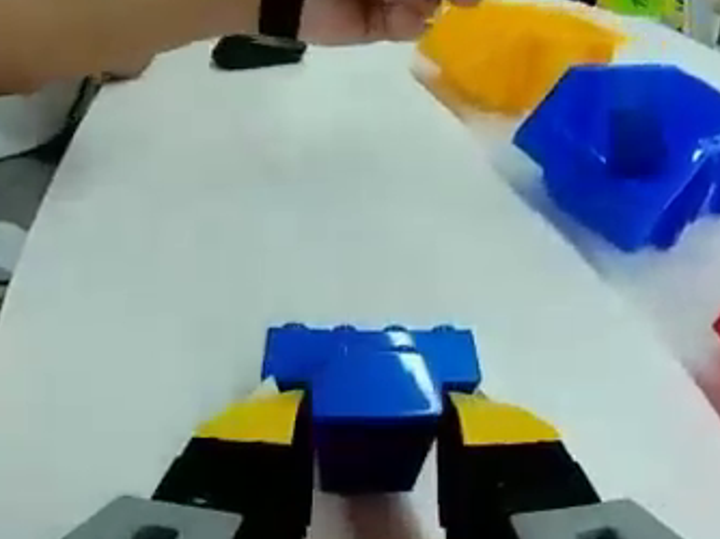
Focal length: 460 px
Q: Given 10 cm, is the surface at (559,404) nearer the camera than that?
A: no
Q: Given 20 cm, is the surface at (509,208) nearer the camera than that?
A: no
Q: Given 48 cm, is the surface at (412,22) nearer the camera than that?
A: yes
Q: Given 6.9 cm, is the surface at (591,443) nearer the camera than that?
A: no
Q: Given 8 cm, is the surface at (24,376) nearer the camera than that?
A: no
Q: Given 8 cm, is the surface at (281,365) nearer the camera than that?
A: no
